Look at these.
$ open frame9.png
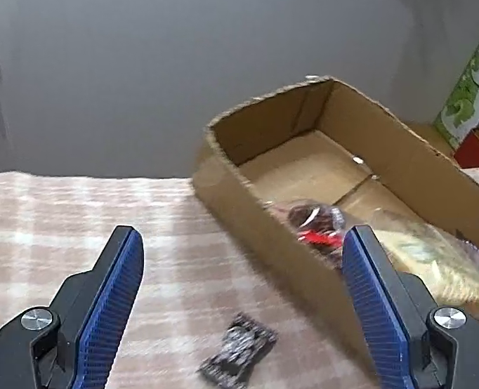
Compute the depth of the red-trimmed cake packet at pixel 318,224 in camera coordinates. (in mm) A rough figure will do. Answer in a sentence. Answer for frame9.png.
Seen from the camera, the red-trimmed cake packet at pixel 318,224 lies at a depth of 264 mm.

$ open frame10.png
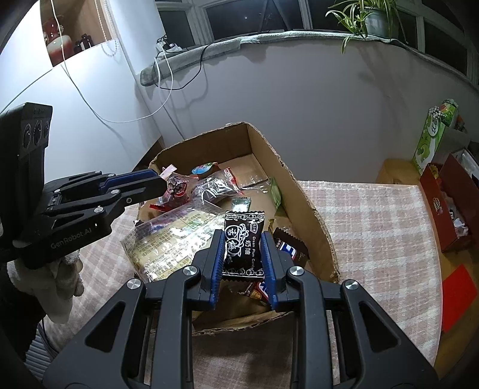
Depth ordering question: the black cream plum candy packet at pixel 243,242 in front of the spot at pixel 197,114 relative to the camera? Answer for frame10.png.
yes

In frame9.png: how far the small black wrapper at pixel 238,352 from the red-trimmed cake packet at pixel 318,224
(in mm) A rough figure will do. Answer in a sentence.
The distance separating the small black wrapper at pixel 238,352 and the red-trimmed cake packet at pixel 318,224 is roughly 92 mm.

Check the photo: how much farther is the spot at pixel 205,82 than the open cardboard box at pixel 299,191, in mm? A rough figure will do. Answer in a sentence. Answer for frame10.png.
The additional distance from the camera to the spot at pixel 205,82, beyond the open cardboard box at pixel 299,191, is 370 mm.

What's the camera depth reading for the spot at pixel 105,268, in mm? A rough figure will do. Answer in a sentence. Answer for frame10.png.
The picture puts the spot at pixel 105,268 at a depth of 216 mm.

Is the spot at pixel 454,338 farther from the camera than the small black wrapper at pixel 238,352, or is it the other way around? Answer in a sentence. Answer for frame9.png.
Given the spot at pixel 454,338 and the small black wrapper at pixel 238,352, the farther one from the lens is the small black wrapper at pixel 238,352.

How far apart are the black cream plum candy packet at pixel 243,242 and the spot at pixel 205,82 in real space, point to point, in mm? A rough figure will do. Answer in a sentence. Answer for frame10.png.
The direct distance between the black cream plum candy packet at pixel 243,242 and the spot at pixel 205,82 works out to 585 mm.

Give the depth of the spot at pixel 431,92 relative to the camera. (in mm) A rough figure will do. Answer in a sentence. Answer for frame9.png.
The camera depth at the spot at pixel 431,92 is 892 mm.

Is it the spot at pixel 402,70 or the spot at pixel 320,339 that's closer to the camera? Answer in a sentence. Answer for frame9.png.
Between the spot at pixel 402,70 and the spot at pixel 320,339, the one more in the foreground is the spot at pixel 320,339.

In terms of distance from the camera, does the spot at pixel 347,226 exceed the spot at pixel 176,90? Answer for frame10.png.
no

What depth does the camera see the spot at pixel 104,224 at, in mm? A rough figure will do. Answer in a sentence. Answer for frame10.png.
The spot at pixel 104,224 sits 92 mm from the camera.

